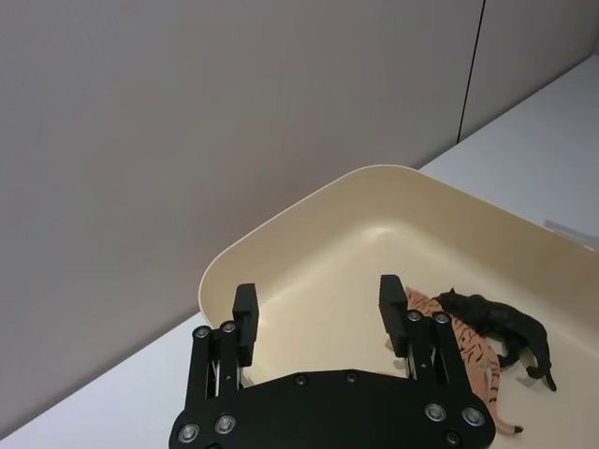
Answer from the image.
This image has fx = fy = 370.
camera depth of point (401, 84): 401 mm.
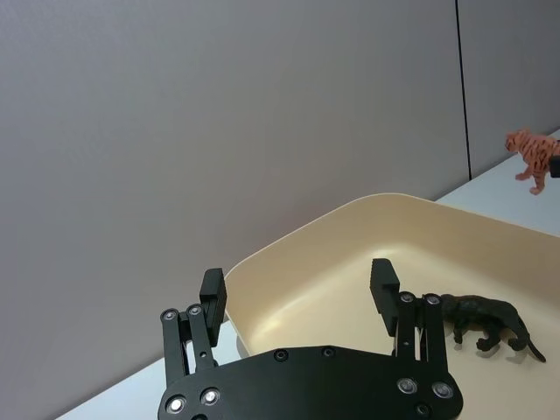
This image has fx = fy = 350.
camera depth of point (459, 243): 356 mm.
